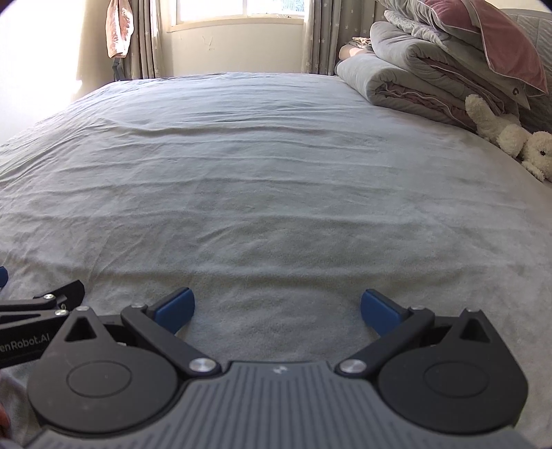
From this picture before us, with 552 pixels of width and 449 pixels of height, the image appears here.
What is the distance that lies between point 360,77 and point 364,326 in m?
0.778

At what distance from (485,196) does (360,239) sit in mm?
242

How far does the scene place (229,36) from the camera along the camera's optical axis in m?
1.862

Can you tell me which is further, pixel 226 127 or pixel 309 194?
pixel 226 127

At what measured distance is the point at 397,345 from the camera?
0.205ft

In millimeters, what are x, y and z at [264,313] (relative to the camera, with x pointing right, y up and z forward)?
(-7, -46, 136)

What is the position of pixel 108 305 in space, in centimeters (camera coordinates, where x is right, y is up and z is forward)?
(-10.7, -4.8, 13.0)

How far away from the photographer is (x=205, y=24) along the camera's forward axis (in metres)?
1.763

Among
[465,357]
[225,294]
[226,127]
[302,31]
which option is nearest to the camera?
[465,357]

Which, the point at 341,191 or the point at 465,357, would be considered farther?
the point at 341,191

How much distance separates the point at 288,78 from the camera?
0.969 meters

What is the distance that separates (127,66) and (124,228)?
2591 millimetres

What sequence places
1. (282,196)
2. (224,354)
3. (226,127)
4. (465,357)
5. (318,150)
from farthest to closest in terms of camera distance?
(226,127) → (318,150) → (282,196) → (224,354) → (465,357)

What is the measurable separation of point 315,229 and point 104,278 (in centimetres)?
16.1

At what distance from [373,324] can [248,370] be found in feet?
0.260

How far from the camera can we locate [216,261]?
0.542 ft

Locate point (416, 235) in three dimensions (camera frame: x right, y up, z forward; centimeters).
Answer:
(11.6, -0.5, 19.3)

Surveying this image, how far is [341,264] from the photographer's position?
168mm

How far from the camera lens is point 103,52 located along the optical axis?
1544mm

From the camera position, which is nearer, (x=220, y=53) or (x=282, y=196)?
(x=282, y=196)

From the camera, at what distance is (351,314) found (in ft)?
0.450

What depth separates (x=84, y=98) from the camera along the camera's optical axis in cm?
94.2

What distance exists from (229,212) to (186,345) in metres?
0.151
